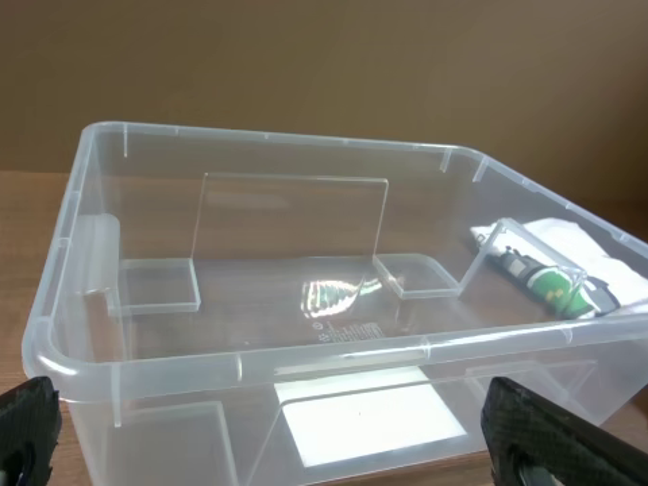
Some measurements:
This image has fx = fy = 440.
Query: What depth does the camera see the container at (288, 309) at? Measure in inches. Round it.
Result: 16 inches
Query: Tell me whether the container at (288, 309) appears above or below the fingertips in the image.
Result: Above
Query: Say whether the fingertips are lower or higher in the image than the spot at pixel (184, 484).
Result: Higher
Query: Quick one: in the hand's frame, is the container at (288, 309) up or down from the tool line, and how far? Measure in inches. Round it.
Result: 6 inches down
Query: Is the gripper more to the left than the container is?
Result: Yes
